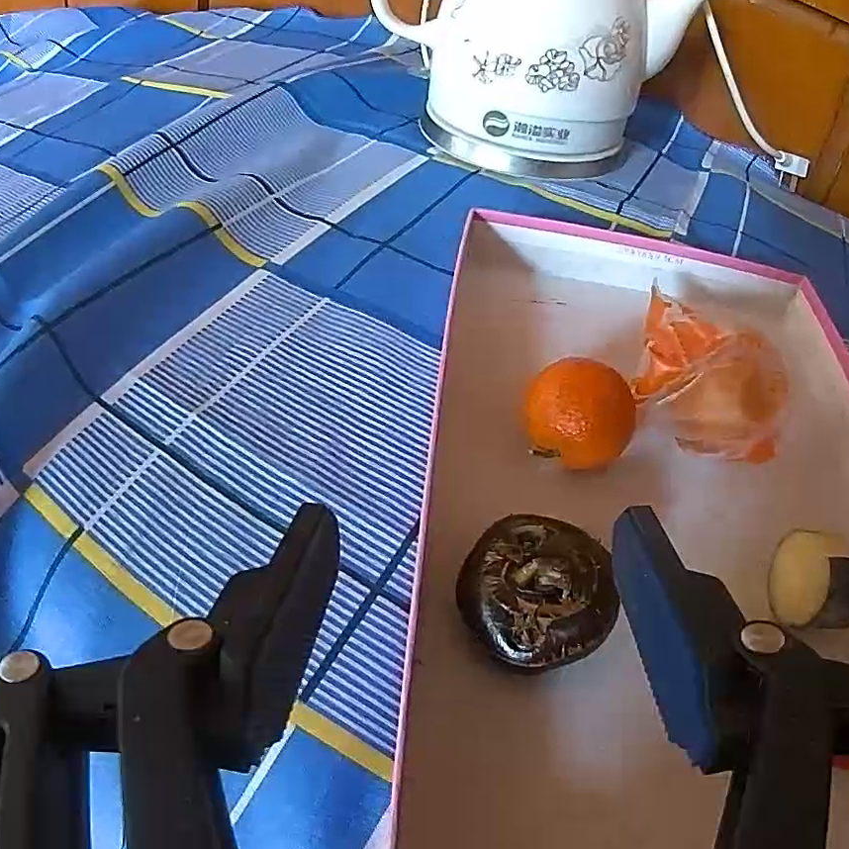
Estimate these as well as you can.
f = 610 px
The dark wrinkled fruit at <535, 589> stays put; to reach it, must the white electric kettle at <546, 39> move farther from the camera or closer to it?
Closer
In this gripper camera view, is the whole orange at <579, 410> narrow enough to fit between fingers that open to 2 cm? Write 1 for yes and 0 for no.
0
Which way in the image, up or down, should the robot move the whole orange at <579, 410> to put it at the pink-rimmed shallow tray at <552, 820>?
Down
In the camera's frame, what displacement brings the whole orange at <579, 410> to where the dark wrinkled fruit at <535, 589> is? Give left/right, up/down and forward/back.
Left by 1.8 cm, down by 4.5 cm, back by 4.0 cm
Does moving the whole orange at <579, 410> to where the pink-rimmed shallow tray at <552, 820> is mean moving it farther from the camera or closer to the camera?
Closer
